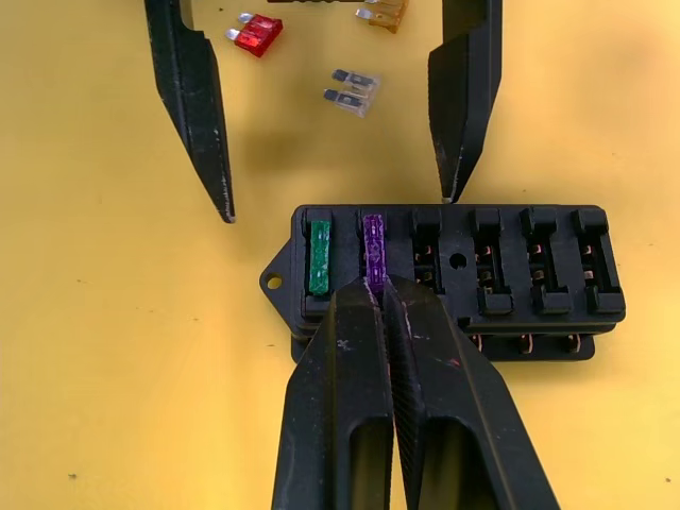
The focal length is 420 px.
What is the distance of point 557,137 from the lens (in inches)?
6.54

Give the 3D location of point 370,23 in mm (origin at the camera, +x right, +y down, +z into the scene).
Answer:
(14, -97, 180)

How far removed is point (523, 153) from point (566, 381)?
0.281ft

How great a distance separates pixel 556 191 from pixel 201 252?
0.13 meters

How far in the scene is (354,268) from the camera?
120mm

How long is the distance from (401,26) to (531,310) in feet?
0.44

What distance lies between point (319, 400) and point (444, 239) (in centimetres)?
7.5

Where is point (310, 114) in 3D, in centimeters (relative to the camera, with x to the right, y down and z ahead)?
(-1.0, -5.2, 16.4)

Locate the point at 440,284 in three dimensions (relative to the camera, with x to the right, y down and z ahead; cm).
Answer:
(3.0, 1.1, 12.0)

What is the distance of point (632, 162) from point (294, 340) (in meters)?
0.15

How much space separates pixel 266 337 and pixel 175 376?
0.03 meters

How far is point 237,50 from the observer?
6.76 inches

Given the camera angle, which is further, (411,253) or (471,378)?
(411,253)

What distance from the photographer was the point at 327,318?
80 mm

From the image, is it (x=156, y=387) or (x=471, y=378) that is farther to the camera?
(x=156, y=387)

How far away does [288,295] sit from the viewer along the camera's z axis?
0.412ft

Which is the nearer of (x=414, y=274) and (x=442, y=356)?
(x=442, y=356)

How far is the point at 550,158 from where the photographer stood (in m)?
0.16

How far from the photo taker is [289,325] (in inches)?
4.88

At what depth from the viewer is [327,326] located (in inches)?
3.02

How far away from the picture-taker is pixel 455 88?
12.1cm
